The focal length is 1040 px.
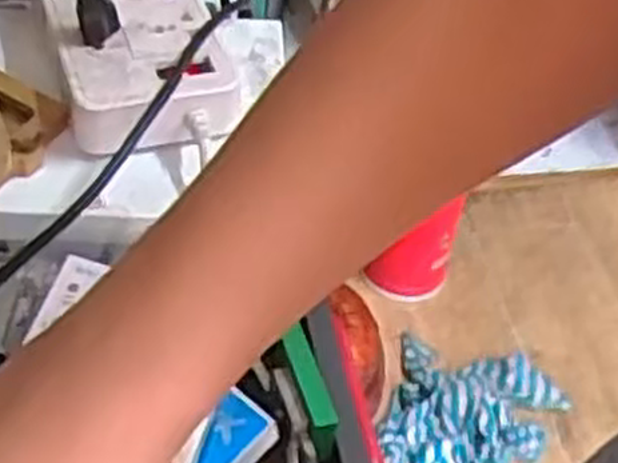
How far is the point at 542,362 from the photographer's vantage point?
1.606 meters

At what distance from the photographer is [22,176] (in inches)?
23.34

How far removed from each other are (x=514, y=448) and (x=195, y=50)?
3.444ft

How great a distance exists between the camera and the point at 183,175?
0.611 metres

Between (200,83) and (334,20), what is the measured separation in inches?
11.94

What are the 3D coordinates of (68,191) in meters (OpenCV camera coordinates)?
(-0.139, -0.023, 0.590)

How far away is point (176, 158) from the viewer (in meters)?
0.620

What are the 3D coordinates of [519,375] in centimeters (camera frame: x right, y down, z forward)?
(30.7, 21.0, 158.2)

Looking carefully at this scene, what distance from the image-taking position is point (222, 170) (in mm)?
300

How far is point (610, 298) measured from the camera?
1680 mm

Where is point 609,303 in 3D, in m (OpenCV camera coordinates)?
(0.462, 0.110, 1.677)

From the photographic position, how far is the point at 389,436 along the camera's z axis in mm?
1496

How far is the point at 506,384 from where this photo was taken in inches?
61.97

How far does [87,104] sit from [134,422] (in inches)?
13.12

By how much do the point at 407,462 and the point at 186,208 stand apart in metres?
1.234

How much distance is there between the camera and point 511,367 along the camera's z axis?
1.584 meters

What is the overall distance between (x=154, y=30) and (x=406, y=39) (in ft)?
1.239
